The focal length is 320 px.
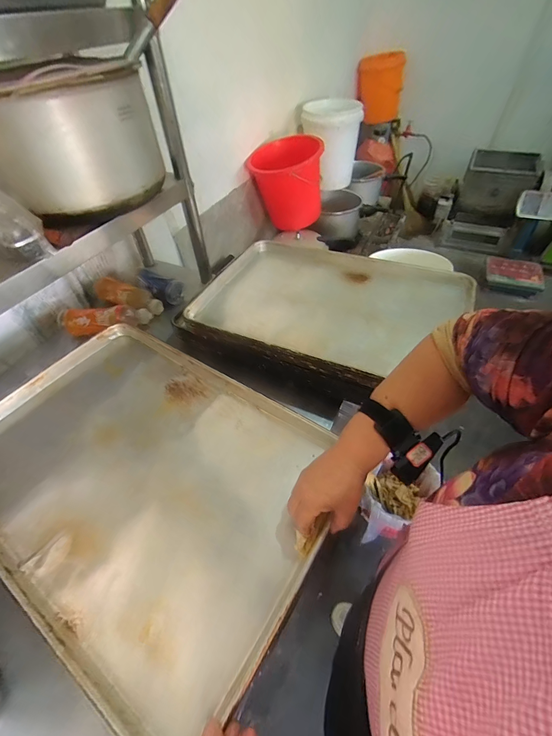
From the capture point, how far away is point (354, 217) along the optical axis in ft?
5.481

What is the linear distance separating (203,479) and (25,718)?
0.378m

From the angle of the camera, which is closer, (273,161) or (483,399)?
(483,399)

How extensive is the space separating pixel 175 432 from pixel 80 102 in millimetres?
564

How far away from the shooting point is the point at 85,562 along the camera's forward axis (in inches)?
17.23

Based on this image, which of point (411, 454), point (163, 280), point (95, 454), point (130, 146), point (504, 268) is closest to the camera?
point (411, 454)

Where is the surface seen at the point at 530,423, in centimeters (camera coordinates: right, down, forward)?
(21.4, 4.7, 27.0)

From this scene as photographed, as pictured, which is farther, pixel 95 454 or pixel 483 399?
pixel 95 454

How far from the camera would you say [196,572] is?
428 millimetres

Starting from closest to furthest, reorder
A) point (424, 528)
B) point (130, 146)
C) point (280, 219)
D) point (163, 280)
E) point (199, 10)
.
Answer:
point (424, 528) < point (130, 146) < point (163, 280) < point (199, 10) < point (280, 219)

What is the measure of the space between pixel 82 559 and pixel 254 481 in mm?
254

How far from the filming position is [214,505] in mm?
490

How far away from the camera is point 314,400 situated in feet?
2.373

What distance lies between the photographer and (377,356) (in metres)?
0.654

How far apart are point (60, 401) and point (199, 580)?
39.0 centimetres

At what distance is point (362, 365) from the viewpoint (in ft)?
2.031

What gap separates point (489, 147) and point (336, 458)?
8.867 ft

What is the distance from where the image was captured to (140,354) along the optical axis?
2.175 feet

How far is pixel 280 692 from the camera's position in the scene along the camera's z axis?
38.15 inches

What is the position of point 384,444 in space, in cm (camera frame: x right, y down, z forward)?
(13.0, 9.1, 38.5)

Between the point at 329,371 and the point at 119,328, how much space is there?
0.467 metres

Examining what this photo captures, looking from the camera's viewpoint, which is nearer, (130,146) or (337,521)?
(337,521)

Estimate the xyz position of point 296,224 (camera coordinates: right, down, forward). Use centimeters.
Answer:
(10.5, -74.7, 167.2)
